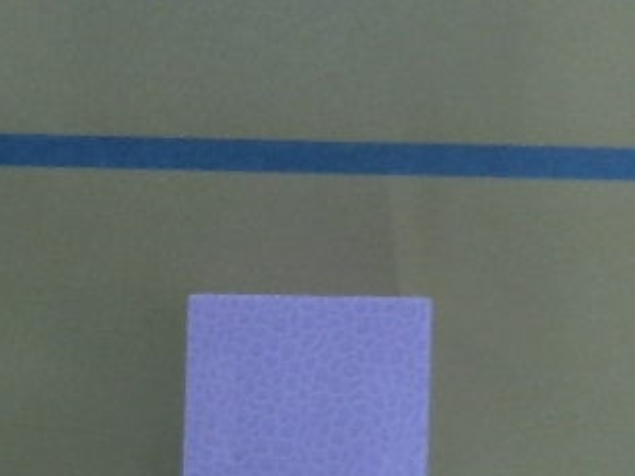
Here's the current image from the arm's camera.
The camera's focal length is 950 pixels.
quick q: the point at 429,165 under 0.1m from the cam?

no

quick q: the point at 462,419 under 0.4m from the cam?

yes

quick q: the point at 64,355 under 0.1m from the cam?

no

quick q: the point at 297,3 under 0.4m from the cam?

yes

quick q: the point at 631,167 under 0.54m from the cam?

yes

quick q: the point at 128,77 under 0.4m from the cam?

yes

